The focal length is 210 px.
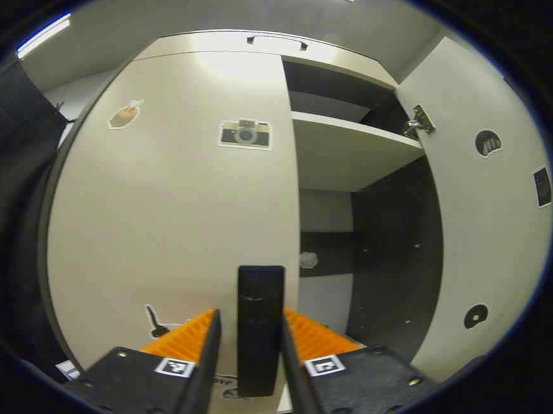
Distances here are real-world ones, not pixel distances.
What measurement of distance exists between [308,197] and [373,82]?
14.08 inches

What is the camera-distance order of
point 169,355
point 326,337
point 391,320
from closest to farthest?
point 169,355
point 326,337
point 391,320

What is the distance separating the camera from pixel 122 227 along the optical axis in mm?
138

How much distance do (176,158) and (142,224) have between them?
0.075 meters

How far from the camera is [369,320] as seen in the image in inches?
15.42

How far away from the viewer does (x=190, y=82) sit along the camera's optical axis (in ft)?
0.641

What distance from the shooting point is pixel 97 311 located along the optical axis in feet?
0.357

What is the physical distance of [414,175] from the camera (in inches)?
12.10

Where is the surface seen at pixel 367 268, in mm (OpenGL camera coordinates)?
(231, -167, -448)

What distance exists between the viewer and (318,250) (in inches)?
20.48

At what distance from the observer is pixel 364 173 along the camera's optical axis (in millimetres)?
374

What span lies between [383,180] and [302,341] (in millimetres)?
418

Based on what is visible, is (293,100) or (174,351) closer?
(174,351)

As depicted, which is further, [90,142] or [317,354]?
[90,142]

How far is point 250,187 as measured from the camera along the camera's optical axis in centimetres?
17.3

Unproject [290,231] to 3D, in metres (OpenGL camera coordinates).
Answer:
(0.012, -0.023, -0.172)

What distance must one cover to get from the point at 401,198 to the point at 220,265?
1.190ft
